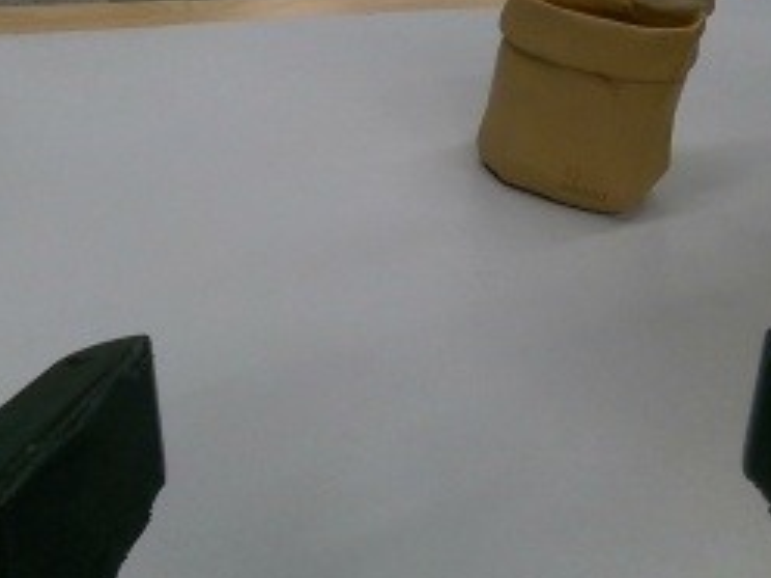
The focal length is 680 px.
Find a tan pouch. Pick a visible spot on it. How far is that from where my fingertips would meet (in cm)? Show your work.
Where the fingertips would meet: at (437, 368), depth ~ 11.4 cm
Tan pouch: at (595, 54), depth ~ 24.5 cm
Ahead = object depth - fingertip depth = 24.5 - 11.4 = 13.1 cm
Right of the fingertips ~ 6.9 cm
Down from the fingertips ~ -10.6 cm
Straight-line distance = sqrt(ahead**2 + right**2 + down**2) = sqrt(13.1**2 + 6.9**2 + (-10.6)**2) = 18.2 cm
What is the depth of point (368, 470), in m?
0.18
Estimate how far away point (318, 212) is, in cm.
26.5
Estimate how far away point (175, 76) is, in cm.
33.5
